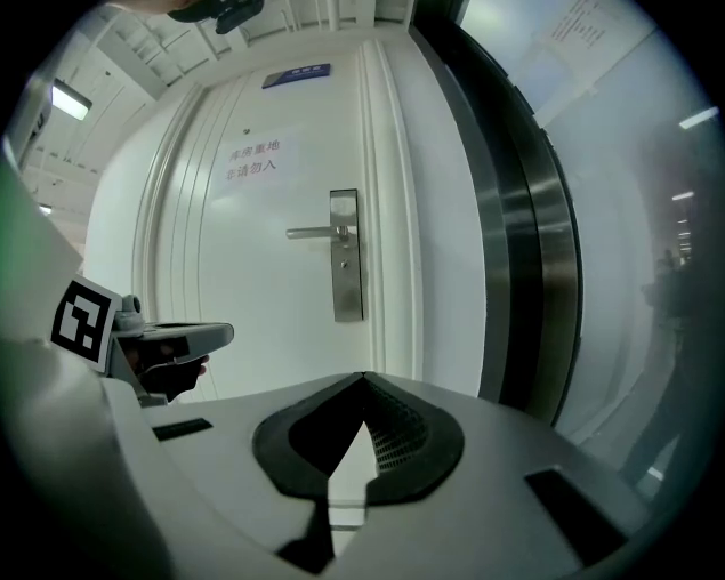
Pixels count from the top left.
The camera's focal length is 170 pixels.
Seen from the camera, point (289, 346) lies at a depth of 16.6 inches.
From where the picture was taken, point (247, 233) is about 16.3 inches away.
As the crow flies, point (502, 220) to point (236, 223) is 27.5 inches.
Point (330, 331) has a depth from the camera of 16.6 inches.
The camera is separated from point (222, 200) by 16.0 inches.
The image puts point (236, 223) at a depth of 16.2 inches.
